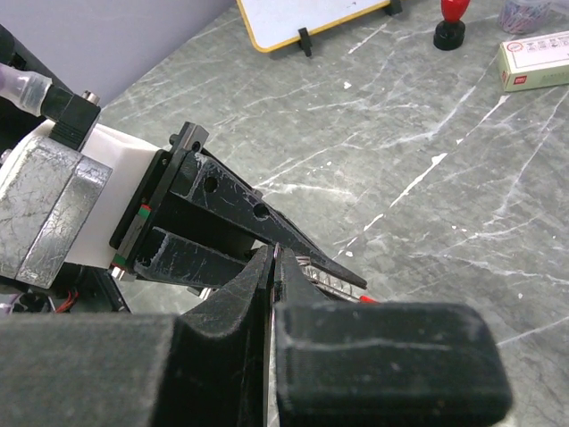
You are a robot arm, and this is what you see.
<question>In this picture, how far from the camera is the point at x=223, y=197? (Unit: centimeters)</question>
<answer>16.6 centimeters</answer>
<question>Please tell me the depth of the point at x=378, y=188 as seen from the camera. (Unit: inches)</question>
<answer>17.1 inches</answer>
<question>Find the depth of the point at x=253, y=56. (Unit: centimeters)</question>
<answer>59.3 centimeters</answer>
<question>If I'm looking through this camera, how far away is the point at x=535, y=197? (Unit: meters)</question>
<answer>0.381 meters</answer>
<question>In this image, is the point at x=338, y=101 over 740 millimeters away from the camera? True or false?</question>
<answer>false</answer>
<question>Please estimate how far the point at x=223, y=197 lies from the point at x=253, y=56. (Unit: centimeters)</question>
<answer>50.0 centimeters</answer>
